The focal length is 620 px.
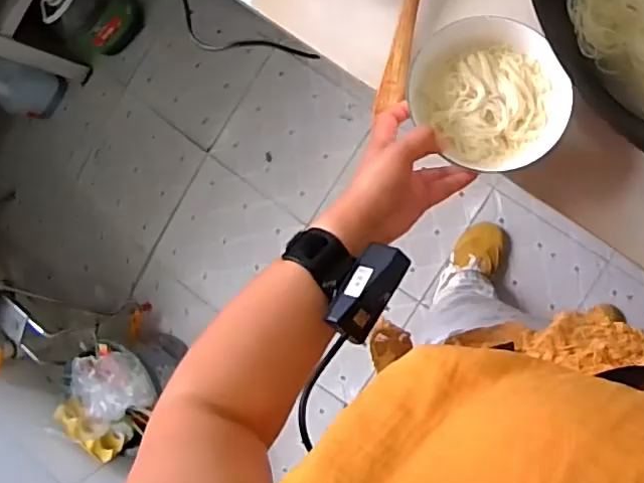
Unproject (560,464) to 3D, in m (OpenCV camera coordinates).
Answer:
(0.090, 0.093, 0.225)

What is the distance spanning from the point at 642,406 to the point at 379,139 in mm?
325

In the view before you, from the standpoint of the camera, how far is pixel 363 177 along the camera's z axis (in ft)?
1.569

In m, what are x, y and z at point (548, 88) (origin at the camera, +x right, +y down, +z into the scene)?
(0.203, -0.139, 0.521)

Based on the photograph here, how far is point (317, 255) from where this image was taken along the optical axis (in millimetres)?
453

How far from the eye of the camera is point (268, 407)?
1.308 feet

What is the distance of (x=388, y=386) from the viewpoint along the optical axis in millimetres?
303

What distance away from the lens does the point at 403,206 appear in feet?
1.615

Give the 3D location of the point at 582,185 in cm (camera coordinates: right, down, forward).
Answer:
(25.2, -5.2, 56.0)

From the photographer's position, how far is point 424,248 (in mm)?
1291

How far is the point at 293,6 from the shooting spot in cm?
62.1

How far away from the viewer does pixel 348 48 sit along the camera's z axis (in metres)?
0.614

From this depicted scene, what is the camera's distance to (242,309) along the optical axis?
41.3 centimetres
